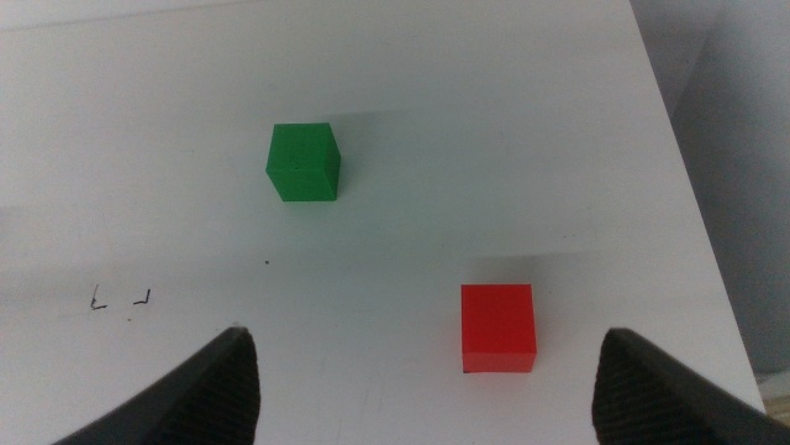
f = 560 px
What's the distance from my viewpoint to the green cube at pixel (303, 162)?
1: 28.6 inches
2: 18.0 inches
2
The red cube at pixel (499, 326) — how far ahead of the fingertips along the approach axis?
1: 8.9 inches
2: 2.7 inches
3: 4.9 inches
1
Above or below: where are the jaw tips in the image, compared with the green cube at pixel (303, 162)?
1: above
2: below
2
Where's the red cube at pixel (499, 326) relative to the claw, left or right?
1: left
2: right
2
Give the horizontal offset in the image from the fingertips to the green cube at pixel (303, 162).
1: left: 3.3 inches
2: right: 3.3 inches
1
